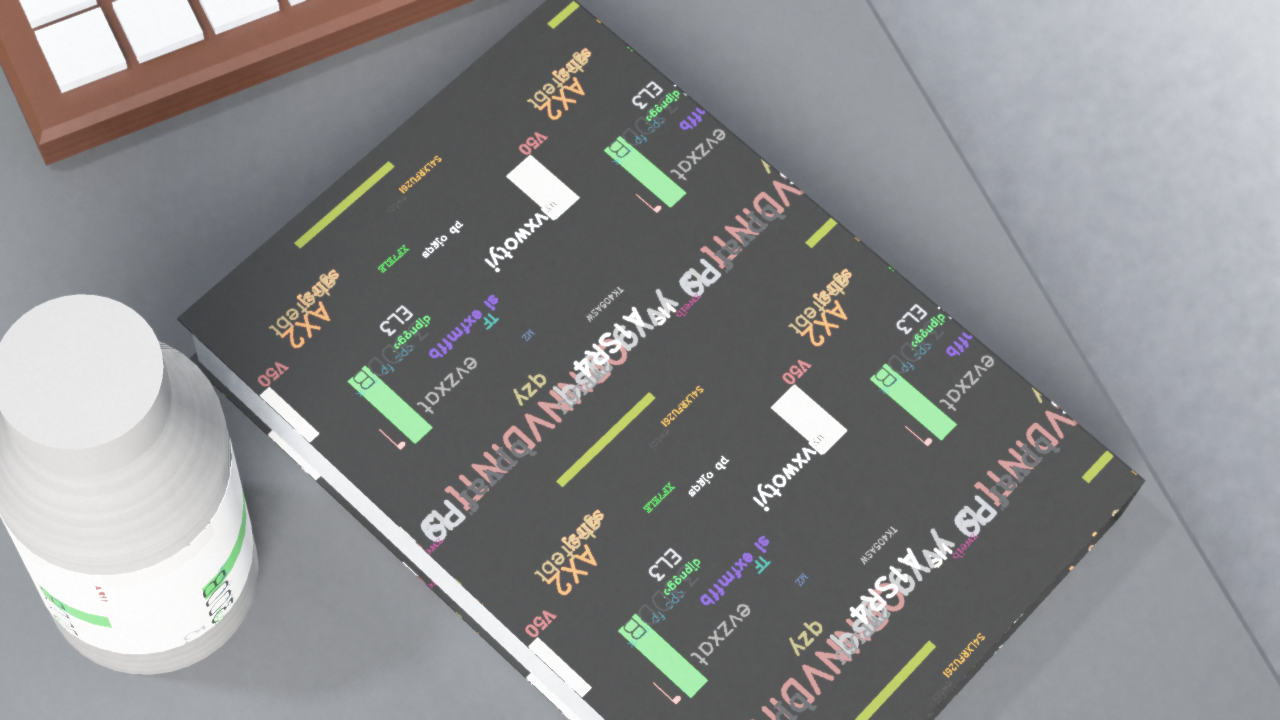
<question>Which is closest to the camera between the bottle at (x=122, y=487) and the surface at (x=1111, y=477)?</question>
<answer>the bottle at (x=122, y=487)</answer>
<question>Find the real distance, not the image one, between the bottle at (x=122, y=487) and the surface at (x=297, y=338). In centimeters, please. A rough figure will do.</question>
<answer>approx. 9 centimetres</answer>
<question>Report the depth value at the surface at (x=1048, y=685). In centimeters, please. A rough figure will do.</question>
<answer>approx. 53 centimetres</answer>
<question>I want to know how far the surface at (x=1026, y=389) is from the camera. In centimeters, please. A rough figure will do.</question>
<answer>approx. 54 centimetres</answer>
